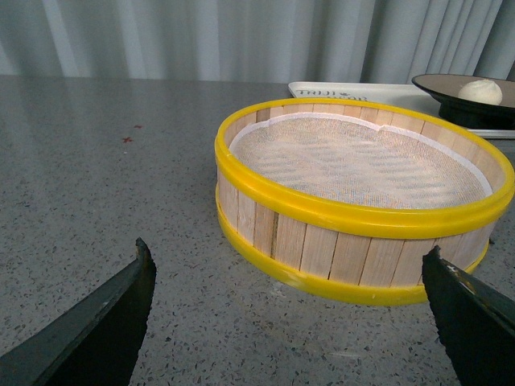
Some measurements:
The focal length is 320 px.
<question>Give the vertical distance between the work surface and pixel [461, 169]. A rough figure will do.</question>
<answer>4 centimeters</answer>
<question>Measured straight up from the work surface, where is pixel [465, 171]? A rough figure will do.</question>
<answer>4 centimeters</answer>
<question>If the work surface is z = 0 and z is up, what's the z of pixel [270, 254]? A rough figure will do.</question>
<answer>2 centimeters</answer>
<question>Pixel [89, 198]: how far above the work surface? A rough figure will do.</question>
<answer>0 centimeters</answer>
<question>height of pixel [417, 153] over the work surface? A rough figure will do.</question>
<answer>3 centimeters</answer>
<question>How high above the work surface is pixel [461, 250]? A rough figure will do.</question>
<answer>4 centimeters</answer>
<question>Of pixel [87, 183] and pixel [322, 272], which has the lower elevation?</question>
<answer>pixel [87, 183]</answer>
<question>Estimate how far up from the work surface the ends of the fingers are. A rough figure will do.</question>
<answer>9 centimeters</answer>
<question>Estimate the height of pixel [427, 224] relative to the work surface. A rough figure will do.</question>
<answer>6 centimeters</answer>
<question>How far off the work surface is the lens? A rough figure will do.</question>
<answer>16 centimeters</answer>
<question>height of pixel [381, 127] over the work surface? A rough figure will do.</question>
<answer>5 centimeters</answer>
